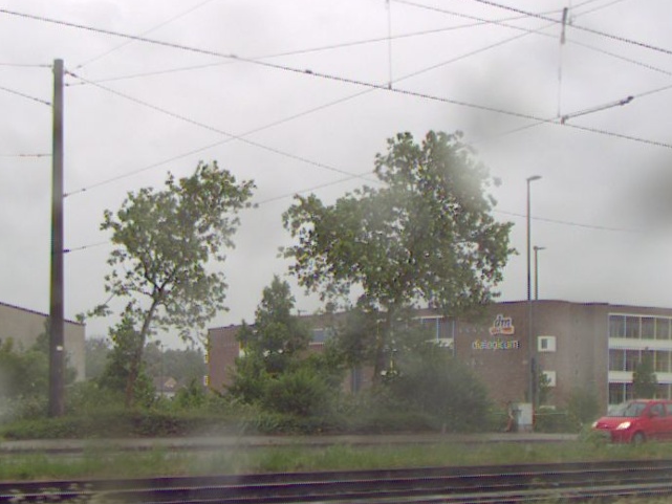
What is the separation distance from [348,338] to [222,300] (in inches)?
302

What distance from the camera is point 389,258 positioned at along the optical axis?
1485 inches

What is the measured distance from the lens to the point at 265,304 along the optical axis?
163 ft

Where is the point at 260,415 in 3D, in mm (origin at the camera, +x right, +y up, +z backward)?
(-2663, -5478, -35785)

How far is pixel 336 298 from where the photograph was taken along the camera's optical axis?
4126cm

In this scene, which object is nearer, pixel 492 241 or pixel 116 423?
pixel 116 423

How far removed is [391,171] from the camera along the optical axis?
135 feet

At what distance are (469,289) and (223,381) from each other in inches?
416

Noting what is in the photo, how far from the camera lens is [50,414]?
31.1m

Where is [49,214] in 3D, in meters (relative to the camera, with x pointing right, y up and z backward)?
(-9.18, 1.21, -32.60)

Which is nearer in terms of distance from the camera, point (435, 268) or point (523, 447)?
point (523, 447)

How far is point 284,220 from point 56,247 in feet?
34.1

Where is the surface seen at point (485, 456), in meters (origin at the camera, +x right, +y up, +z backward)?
(2.62, -3.48, -18.49)

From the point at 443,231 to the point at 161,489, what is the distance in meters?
25.4

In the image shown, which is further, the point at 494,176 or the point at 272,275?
the point at 272,275

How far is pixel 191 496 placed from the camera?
473 inches

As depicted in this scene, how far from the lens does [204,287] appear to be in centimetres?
3633

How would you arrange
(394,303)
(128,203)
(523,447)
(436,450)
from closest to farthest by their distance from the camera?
(436,450) → (523,447) → (128,203) → (394,303)

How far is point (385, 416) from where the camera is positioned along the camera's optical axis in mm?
38906

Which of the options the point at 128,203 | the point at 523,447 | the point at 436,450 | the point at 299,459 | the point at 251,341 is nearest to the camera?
the point at 299,459

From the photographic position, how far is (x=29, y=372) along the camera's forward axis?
42278mm

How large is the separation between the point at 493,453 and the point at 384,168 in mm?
23543

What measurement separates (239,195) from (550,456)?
58.2ft
